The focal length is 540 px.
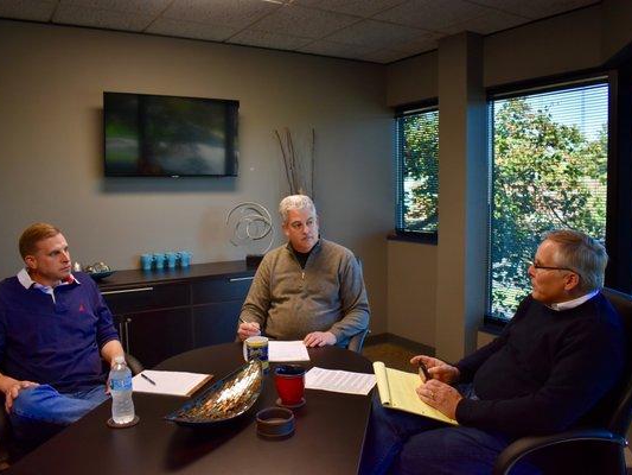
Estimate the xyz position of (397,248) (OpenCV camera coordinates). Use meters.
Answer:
(0.73, 0.10, 4.86)

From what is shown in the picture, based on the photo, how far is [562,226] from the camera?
362 cm

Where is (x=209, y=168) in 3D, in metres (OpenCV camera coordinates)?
(-0.79, -0.51, 4.03)

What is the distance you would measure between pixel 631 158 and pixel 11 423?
132 inches

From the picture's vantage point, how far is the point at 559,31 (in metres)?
3.46

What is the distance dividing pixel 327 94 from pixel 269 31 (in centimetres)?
94

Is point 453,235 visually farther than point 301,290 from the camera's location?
Yes

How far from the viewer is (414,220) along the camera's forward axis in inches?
192

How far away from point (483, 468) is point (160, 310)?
2.37 meters

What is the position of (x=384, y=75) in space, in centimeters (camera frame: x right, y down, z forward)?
(62, -146, 489)

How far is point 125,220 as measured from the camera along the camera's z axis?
151 inches

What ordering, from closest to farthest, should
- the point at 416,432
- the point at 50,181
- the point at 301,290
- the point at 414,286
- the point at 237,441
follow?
1. the point at 237,441
2. the point at 416,432
3. the point at 301,290
4. the point at 50,181
5. the point at 414,286

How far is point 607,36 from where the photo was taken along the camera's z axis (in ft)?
10.2

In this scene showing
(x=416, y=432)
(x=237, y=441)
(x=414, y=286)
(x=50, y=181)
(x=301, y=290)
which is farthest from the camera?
(x=414, y=286)

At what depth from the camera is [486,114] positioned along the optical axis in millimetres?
4007

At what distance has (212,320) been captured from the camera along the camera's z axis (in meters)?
3.68

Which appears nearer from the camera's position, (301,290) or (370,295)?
(301,290)

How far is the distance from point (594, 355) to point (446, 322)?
256 cm

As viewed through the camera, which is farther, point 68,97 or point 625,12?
point 68,97

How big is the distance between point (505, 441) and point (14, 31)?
358 centimetres

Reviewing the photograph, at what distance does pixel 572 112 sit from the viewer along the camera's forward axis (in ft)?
11.7

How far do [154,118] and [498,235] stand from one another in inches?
103

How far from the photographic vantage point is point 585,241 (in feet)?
5.83
